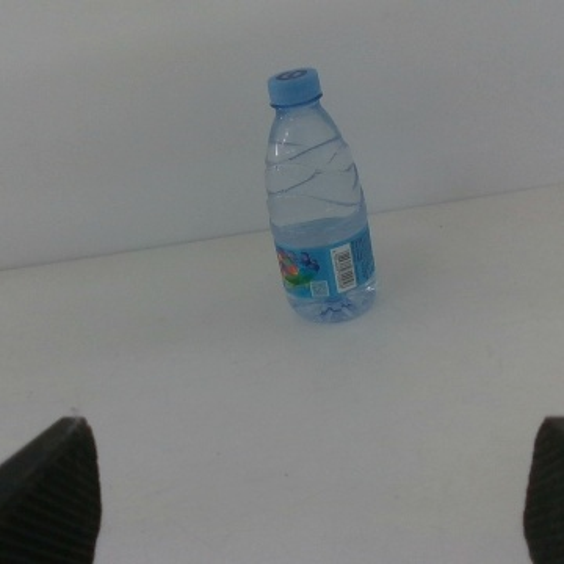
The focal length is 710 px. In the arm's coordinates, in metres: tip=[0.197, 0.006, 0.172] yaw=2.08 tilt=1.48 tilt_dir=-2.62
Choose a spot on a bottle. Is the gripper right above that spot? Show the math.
Bottle: pixel (312, 177)
Going straight down, the gripper lands: below the image
Offset right in the image ≈ 0.007 m
Offset up in the image ≈ 0.341 m
Image right, in the arm's axes = (cos(yaw), sin(yaw)) = (cos(2.08), sin(2.08)) = (-0.487, 0.873)
Image up, in the arm's axes = (-sin(yaw), cos(yaw)) = (-0.873, -0.487)
Move = offset right × image right + offset up × image up = 0.007 × (-0.487, 0.873) + 0.341 × (-0.873, -0.487) = (-0.301, -0.160) m
New position = tip + move = (0.197, 0.006) + (-0.301, -0.160) = (-0.104, -0.154) m
Length of the move = √((-0.301)² + (-0.160)²) = 0.341 m
Lined up (within 0.02 m)? 0.341 ≥ 0.02, so no
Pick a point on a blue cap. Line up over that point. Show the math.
Blue cap: pixel (295, 85)
Going straight down, the gripper lands: below the image
Offset right in the image ≈ 0.007 m
Offset up in the image ≈ 0.344 m
Image right, in the arm's axes = (cos(yaw), sin(yaw)) = (cos(2.08), sin(2.08)) = (-0.487, 0.873)
Image up, in the arm's axes = (-sin(yaw), cos(yaw)) = (-0.873, -0.487)
Move = offset right × image right + offset up × image up = 0.007 × (-0.487, 0.873) + 0.344 × (-0.873, -0.487) = (-0.304, -0.161) m
New position = tip + move = (0.197, 0.006) + (-0.304, -0.161) = (-0.107, -0.155) m
Length of the move = √((-0.304)² + (-0.161)²) = 0.344 m
Lined up already (within 0.02 m)? 0.344 ≥ 0.02, so no
